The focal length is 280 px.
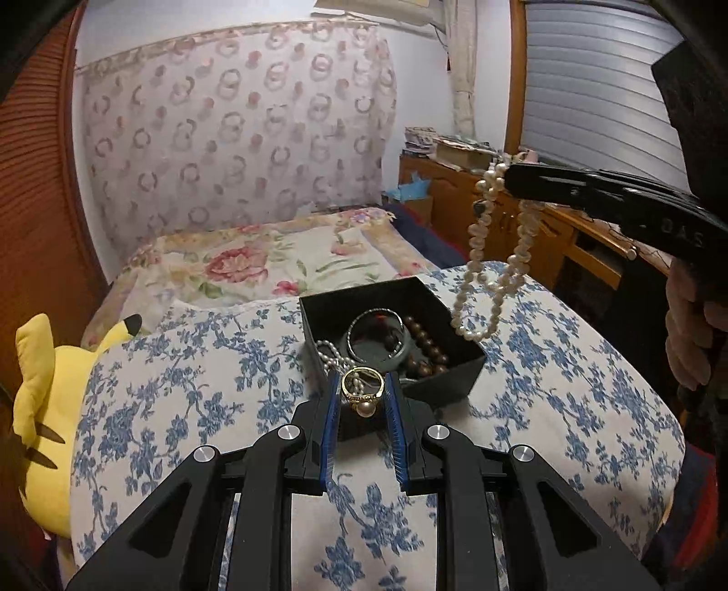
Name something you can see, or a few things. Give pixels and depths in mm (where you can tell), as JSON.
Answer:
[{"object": "black box", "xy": [455, 384], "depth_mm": 215}, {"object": "gold ring", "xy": [362, 392]}, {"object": "blue-flowered bedspread", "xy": [191, 400], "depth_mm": 223}, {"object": "yellow plush toy", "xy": [41, 409]}, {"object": "pearl necklace", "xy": [478, 272]}]

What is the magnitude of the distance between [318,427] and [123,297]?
41.63 inches

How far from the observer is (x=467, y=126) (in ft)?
5.502

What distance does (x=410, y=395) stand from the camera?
19.6cm

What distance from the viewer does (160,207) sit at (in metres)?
1.481

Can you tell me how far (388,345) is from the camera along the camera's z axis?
286mm

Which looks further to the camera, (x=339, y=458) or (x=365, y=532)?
(x=339, y=458)

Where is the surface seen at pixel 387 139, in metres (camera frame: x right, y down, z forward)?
(0.188, -1.326, 1.891)

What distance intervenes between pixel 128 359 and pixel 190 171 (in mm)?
1795

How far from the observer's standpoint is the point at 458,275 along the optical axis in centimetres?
41.8

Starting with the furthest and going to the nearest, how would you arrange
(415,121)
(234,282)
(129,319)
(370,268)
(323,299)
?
(415,121) → (370,268) → (234,282) → (129,319) → (323,299)

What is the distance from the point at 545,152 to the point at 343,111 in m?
1.428

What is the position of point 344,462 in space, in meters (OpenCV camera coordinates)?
(-0.015, 0.118, 0.193)

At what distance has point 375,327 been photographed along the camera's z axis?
0.305m

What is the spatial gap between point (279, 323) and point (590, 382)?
15.24 inches

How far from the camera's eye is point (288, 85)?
1395mm

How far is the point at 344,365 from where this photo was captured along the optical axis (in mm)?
258

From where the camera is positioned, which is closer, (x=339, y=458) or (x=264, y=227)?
(x=339, y=458)
